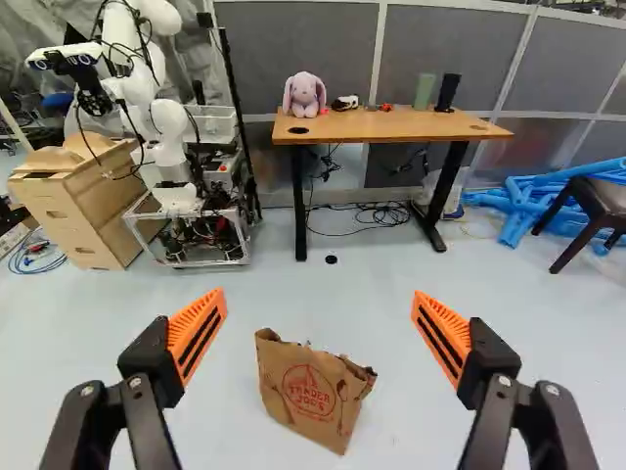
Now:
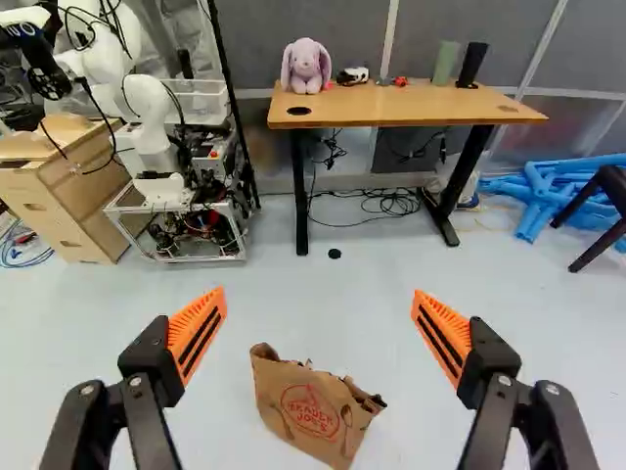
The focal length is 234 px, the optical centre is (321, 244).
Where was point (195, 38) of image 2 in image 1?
[204, 71]
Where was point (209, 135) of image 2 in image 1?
[219, 153]
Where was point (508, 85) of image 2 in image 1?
[483, 110]
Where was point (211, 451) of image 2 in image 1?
[215, 438]
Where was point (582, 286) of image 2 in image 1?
[562, 286]
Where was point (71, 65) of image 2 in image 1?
[113, 89]
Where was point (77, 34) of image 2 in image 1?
[117, 65]
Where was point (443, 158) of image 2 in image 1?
[426, 171]
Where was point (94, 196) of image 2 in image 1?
[111, 205]
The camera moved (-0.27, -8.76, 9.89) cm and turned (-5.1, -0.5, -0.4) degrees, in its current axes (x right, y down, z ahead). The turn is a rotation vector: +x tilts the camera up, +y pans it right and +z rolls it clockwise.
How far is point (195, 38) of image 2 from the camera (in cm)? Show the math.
In image 1: (204, 71)
Lens distortion: small
Without the rotation = (204, 71) rotated by (5.1, 0.5, 0.4) degrees = (199, 36)
Disparity in x = 199 - 195 = 4 px, too small to triangulate
Depth: about 114.7 cm
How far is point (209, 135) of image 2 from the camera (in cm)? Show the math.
In image 1: (219, 153)
Lens distortion: small
Without the rotation = (219, 153) rotated by (5.1, 0.5, 0.4) degrees = (218, 128)
Disparity in x = 218 - 209 = 9 px, too small to triangulate
Depth: about 113.0 cm
